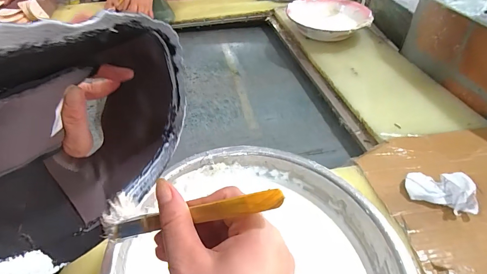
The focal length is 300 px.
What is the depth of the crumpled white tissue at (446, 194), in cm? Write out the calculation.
Endpoints: (405, 189), (476, 188)
Actual span ≈ 11.5 cm
Apparent span = √((476 - 405)² + (189 - 188)²) = 71 px
Depth = focal length · actual span / apparent span = 300 · 11.5 / 71 = 48.6 cm
